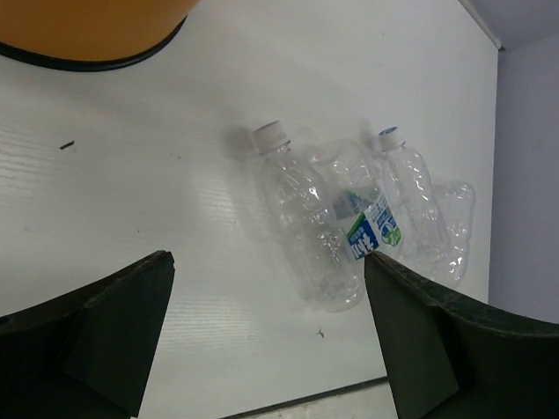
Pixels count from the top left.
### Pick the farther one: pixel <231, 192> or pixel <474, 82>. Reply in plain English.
From the camera's viewpoint, the farther of pixel <231, 192> and pixel <474, 82> is pixel <474, 82>.

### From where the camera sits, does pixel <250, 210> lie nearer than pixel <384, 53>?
Yes

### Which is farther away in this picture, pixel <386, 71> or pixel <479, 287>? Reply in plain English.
Of the pair pixel <386, 71> and pixel <479, 287>, the one farther out is pixel <479, 287>.

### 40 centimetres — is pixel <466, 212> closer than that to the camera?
No

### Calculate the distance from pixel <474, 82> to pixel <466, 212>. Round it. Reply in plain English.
A straight line from pixel <474, 82> to pixel <466, 212> would be 31 centimetres long.

